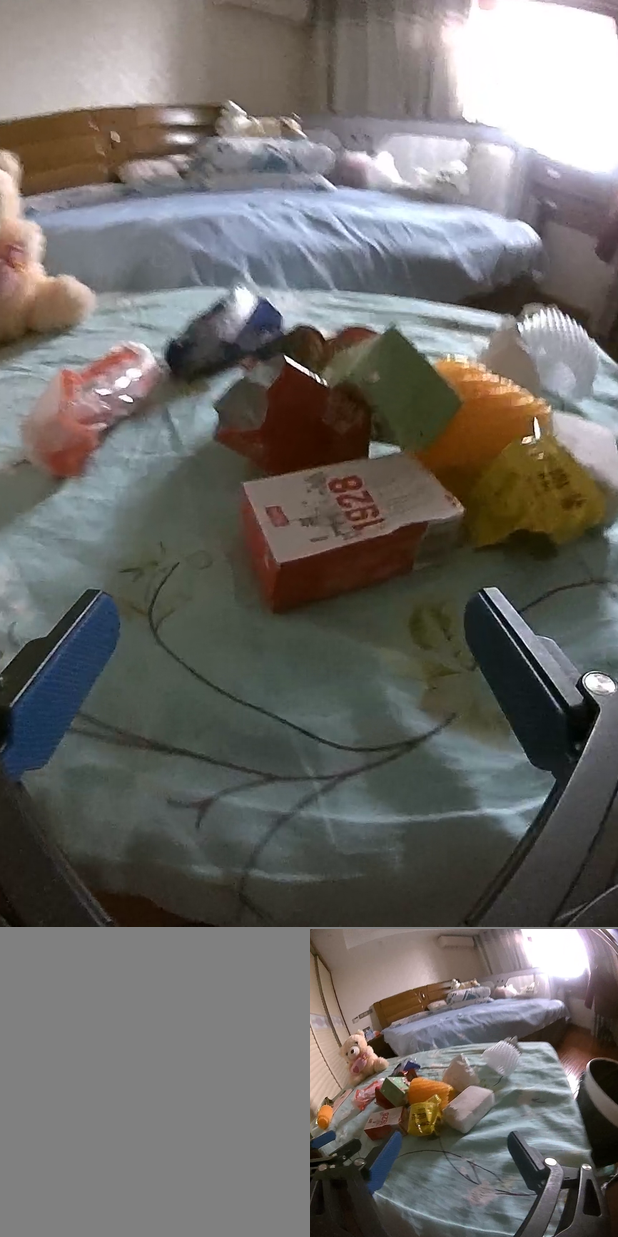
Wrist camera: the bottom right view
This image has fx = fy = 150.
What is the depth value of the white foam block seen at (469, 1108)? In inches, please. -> 8.2 in.
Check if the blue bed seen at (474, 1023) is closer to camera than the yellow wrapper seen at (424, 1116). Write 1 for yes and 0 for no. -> 0
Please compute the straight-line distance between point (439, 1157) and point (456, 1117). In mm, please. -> 62 mm.
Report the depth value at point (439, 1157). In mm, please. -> 179 mm.
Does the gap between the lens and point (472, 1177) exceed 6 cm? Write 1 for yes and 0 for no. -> 1
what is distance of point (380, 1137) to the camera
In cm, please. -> 22.5 cm.
